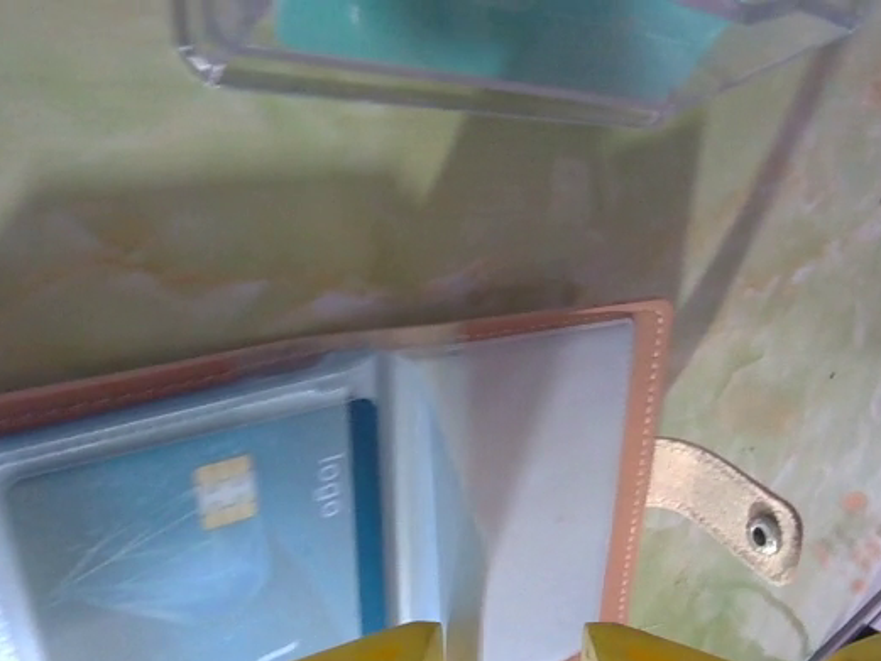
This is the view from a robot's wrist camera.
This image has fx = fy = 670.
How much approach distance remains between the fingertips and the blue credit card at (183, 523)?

Estimated 0.7 cm.

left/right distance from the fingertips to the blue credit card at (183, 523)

4.9 cm left, more or less.

